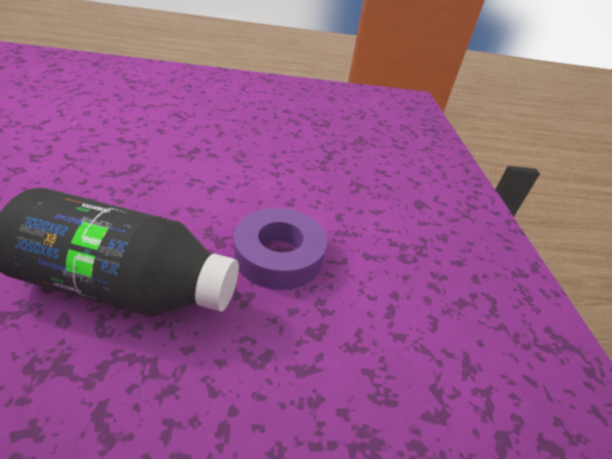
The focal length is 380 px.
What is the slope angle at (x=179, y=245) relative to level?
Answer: approx. 32°
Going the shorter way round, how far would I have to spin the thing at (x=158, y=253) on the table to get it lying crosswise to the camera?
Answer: approx. 13°
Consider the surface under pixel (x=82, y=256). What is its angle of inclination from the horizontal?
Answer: approx. 49°
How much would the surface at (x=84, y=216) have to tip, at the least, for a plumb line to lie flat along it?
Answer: approx. 85°
